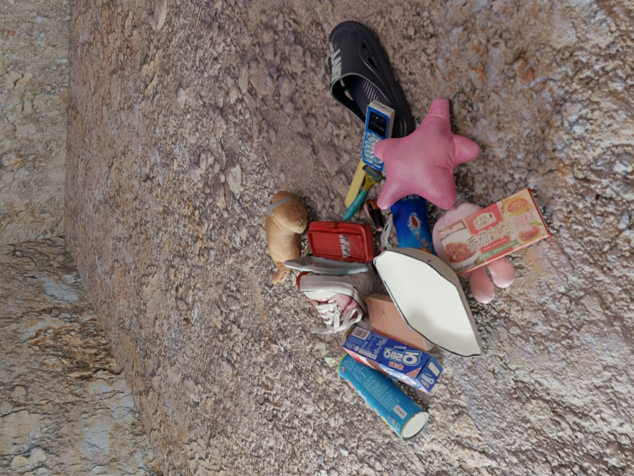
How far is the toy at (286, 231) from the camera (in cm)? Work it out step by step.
Endpoints: (291, 192), (275, 284)
Physical size ≈ 21.4 cm
Size in the image = √((291 - 275)² + (284 - 192)²) = 93 px
Focal length ≈ 610 px
Distance from the camera = focal length × physical size / size in the image = 610 × 21.4 / 93 = 140.4 cm
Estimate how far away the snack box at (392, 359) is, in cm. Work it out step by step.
Endpoints: (347, 336), (437, 378)
Physical size ≈ 18.8 cm
Size in the image = √((437 - 347)² + (378 - 336)²) = 99 px
Distance from the camera = focal length × physical size / size in the image = 610 × 18.8 / 99 = 115.8 cm
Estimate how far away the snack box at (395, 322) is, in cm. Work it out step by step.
Endpoints: (372, 293), (425, 351)
Physical size ≈ 14.9 cm
Size in the image = √((425 - 372)² + (351 - 293)²) = 79 px
Distance from the camera = focal length × physical size / size in the image = 610 × 14.9 / 79 = 115.1 cm
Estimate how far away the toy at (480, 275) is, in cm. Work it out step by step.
Endpoints: (445, 212), (492, 300)
Physical size ≈ 15.7 cm
Size in the image = √((492 - 445)² + (300 - 212)²) = 100 px
Distance from the camera = focal length × physical size / size in the image = 610 × 15.7 / 100 = 95.8 cm
